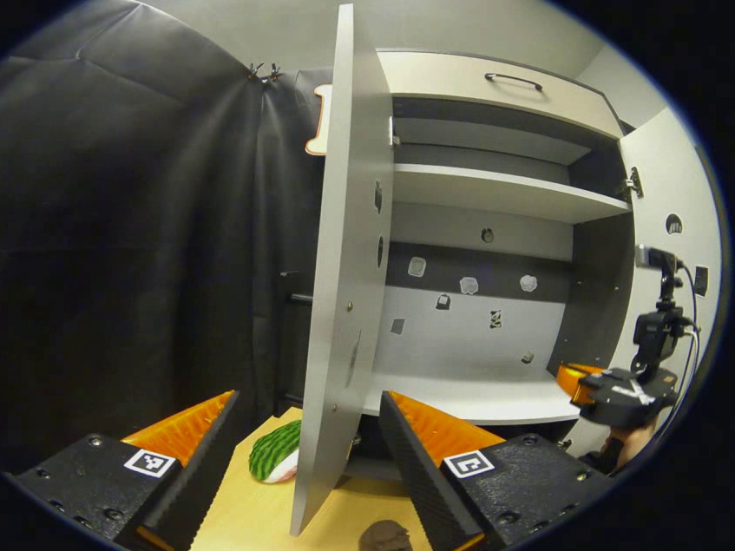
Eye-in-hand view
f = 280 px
- How far apart are pixel (x=162, y=258) and pixel (x=409, y=277) in real space, point to point in centimetres? Digits only.
= 51
- Not the pixel distance, the real one: how far is pixel (x=521, y=267) from pixel (x=479, y=333) in centimetres? Digits only.
= 19
- Pixel (x=258, y=269) or pixel (x=162, y=258), farther from camera?
= pixel (x=258, y=269)
